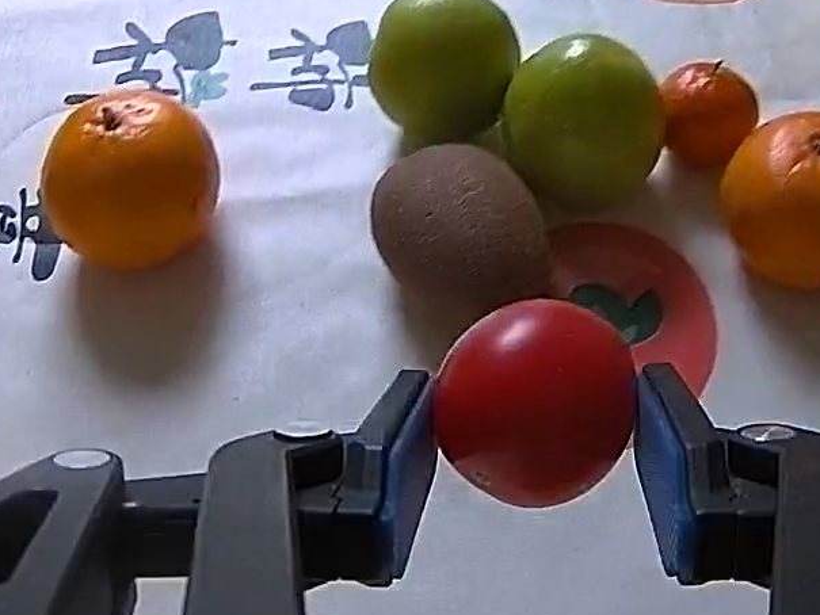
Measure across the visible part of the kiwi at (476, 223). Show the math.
True span ≈ 4.8 cm
Opposite edges: (380, 253), (536, 206)
Span in the image = √((536 − 380)² + (253 − 206)²) = 163 px
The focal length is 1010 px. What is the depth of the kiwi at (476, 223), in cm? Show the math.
Distance from the camera = focal length × true span / span in the image = 1010 × 4.8 / 163 = 29.7 cm
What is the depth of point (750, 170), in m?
0.303
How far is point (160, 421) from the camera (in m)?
0.281
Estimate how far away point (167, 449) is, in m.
0.275
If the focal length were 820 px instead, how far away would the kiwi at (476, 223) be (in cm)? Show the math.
Distance from the camera = focal length × true span / span in the image = 820 × 4.8 / 163 = 24.1 cm
